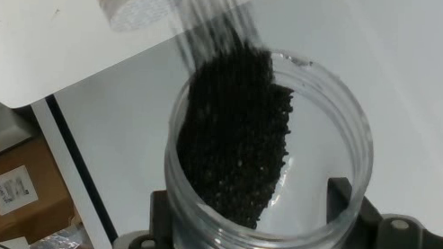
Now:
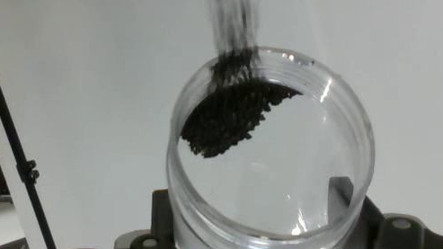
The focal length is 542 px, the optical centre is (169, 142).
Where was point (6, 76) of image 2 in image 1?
[110, 202]
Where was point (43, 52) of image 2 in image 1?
[141, 174]
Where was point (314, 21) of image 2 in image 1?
[407, 99]
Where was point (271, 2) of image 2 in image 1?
[357, 89]
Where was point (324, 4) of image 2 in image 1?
[414, 82]
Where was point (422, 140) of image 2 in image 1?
out of view
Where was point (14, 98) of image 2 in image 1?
[119, 222]
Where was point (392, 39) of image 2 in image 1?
out of view
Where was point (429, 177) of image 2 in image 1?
out of view
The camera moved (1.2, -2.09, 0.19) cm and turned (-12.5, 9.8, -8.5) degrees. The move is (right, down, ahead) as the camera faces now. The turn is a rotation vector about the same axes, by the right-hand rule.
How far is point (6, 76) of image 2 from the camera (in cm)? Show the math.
In image 1: (110, 202)
Lens distortion: small
Corrected for the turn = (110, 202) rotated by (12.5, -9.8, 8.5) degrees = (14, 67)
Shift in y = 67 - 76 = -9 px, too small to triangulate
Depth by eye ≈ 116.5 cm
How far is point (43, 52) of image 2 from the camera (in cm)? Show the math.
In image 1: (141, 174)
Lens distortion: small
Corrected for the turn = (141, 174) rotated by (12.5, -9.8, 8.5) degrees = (50, 43)
Shift in y = 43 - 52 = -9 px, too small to triangulate
Depth by eye ≈ 115.5 cm
